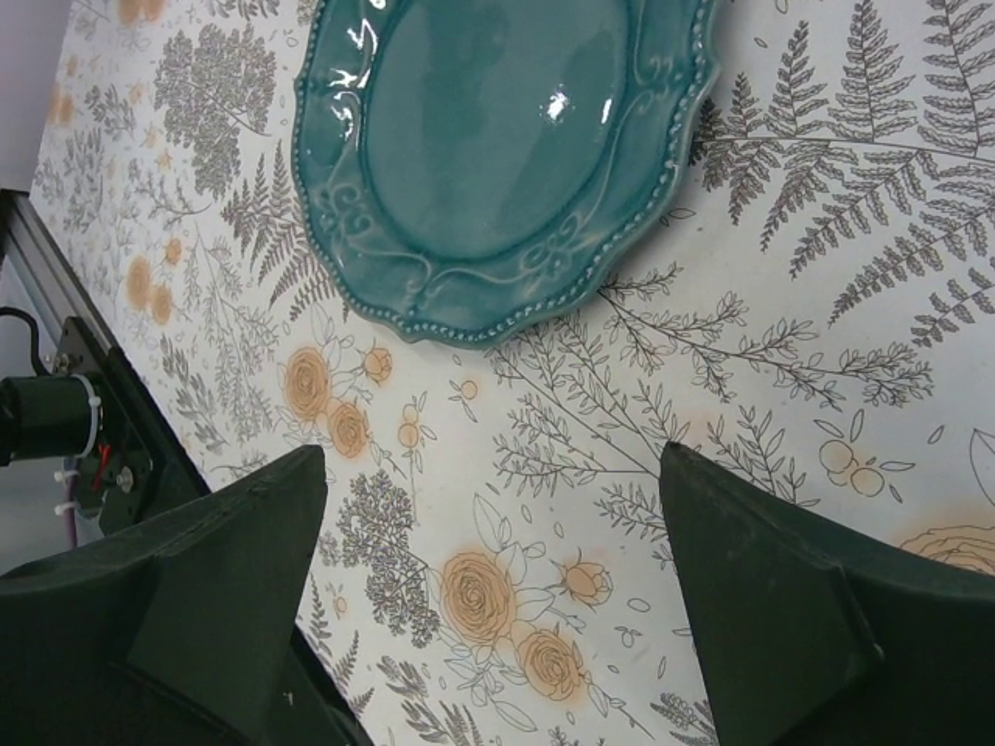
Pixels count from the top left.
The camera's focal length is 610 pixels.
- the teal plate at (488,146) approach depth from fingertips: 148 mm.
